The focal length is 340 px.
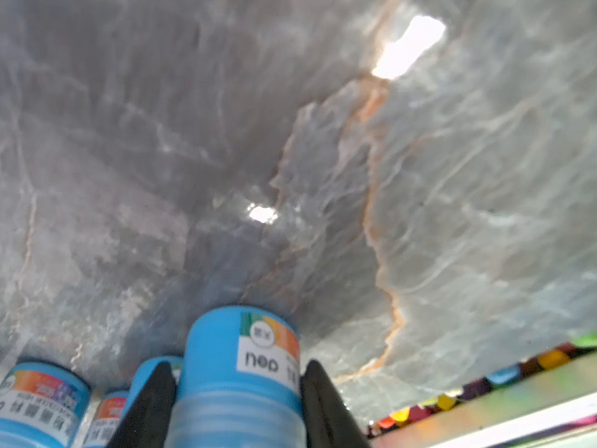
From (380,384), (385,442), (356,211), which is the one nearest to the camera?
(356,211)

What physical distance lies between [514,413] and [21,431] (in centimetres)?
16.6

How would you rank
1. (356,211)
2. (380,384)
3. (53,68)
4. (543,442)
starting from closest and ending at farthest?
(53,68)
(356,211)
(380,384)
(543,442)

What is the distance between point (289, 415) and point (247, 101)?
0.064 m

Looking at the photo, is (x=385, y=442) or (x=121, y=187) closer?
(x=121, y=187)

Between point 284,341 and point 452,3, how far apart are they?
7.6 centimetres

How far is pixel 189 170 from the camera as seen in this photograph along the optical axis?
0.069m

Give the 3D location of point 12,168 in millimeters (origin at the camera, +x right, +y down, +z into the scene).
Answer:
(-66, -12, 66)

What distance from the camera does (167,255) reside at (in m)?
0.084

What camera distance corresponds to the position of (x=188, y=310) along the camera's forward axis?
97 mm

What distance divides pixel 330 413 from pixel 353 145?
5.6 centimetres

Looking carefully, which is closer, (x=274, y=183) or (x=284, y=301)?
(x=274, y=183)

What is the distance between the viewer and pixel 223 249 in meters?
0.083

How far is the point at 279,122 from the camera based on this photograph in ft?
0.208

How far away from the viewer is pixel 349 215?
7.7 centimetres

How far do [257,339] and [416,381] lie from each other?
5.8 centimetres

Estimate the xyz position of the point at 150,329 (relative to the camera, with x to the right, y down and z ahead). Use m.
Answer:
(-0.047, 0.031, 0.103)

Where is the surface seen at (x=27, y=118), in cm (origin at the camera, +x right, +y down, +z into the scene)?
(-5.6, -2.0, 5.9)

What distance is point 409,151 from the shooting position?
0.226ft

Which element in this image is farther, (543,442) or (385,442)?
(385,442)

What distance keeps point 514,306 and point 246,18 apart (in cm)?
8.9

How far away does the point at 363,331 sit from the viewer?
10.3cm

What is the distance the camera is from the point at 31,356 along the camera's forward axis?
11.4 cm
